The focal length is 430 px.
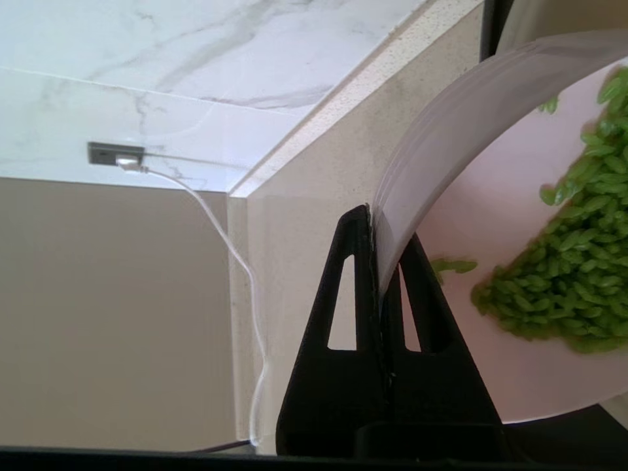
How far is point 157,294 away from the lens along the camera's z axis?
91.7cm

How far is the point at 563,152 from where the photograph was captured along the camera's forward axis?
0.486 ft

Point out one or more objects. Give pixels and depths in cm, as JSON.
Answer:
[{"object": "pale-pink bowl", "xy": [496, 216], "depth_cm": 16.7}]

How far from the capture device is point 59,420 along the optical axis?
803 mm

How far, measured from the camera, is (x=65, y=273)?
848 mm

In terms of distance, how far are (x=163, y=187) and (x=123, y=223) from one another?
116 millimetres

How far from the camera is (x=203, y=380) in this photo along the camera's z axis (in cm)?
93.1

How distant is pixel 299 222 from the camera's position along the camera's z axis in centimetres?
76.0

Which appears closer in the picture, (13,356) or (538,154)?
(538,154)

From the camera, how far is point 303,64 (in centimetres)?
49.9

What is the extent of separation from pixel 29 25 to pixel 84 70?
7.7 centimetres

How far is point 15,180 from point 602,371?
980mm

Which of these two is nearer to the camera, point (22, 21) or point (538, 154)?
point (538, 154)

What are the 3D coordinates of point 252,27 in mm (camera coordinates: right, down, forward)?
(-62, -210, 433)

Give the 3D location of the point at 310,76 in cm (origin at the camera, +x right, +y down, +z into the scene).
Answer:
(-0.4, -19.3, 52.3)

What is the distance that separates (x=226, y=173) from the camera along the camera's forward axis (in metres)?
0.85

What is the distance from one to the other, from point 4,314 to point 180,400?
0.37 meters

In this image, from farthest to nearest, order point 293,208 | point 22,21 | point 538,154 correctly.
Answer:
point 293,208 → point 22,21 → point 538,154
